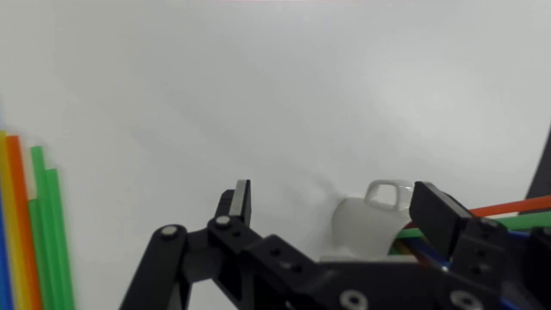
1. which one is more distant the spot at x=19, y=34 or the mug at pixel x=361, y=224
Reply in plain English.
Of the spot at x=19, y=34 and the mug at pixel x=361, y=224, the camera is farther from the mug at pixel x=361, y=224.
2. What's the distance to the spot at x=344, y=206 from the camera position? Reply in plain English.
From where the picture was taken, the spot at x=344, y=206 is about 37.0 cm away.
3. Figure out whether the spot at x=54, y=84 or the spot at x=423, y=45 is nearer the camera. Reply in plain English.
When the spot at x=423, y=45 and the spot at x=54, y=84 are compared by distance to the camera, the closer is the spot at x=54, y=84.
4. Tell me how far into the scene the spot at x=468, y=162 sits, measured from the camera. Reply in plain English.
The distance between the lens and the spot at x=468, y=162 is 46.4 cm.
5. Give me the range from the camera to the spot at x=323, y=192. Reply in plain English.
The spot at x=323, y=192 appears at a camera distance of 36.9 cm.
